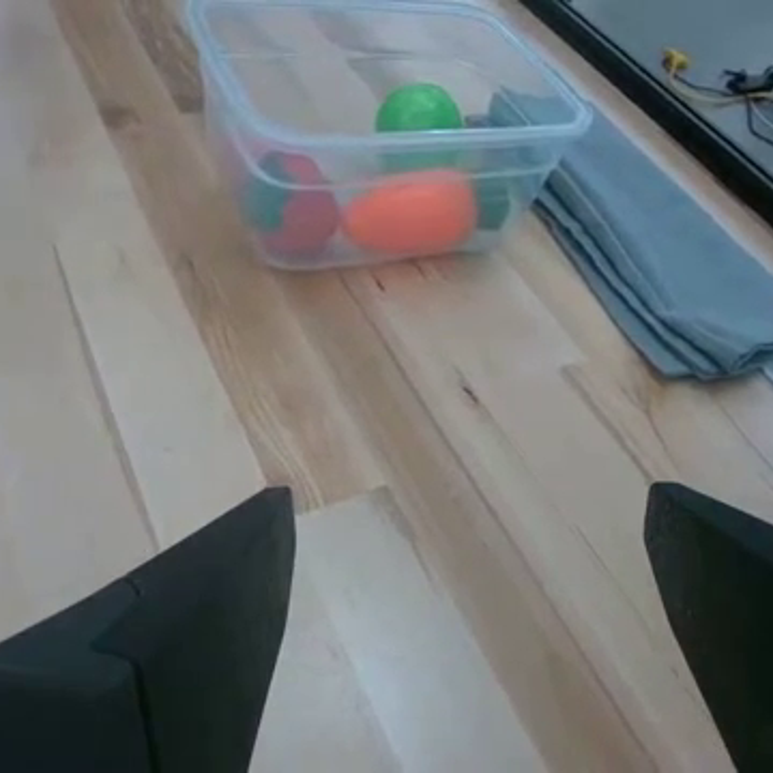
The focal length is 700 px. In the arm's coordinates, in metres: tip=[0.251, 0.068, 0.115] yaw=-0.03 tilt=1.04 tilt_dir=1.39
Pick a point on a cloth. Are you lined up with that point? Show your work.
Cloth: pixel (673, 269)
Where the gripper would land if lowered straight down: (324, 719)
Gap right in the picture: about 0.181 m
Gap up in the picture: about 0.248 m
Picture right, in the arm's axes = (cos(yaw), sin(yaw)) = (cos(-0.03), sin(-0.03)) = (1.000, -0.030)
Picture up, in the arm's axes = (-sin(yaw), cos(yaw)) = (0.030, 1.000)
Move = gap right * picture right + gap up * picture up = 0.181 * (1.000, -0.030) + 0.248 * (0.030, 1.000) = (0.188, 0.243) m
New position = tip + move = (0.251, 0.068) + (0.188, 0.243) = (0.439, 0.311) m
Length of the move = sqrt(0.188^2 + 0.243^2) = 0.307 m
Lined up (within 0.02 m)? 0.307 >= 0.02, so no
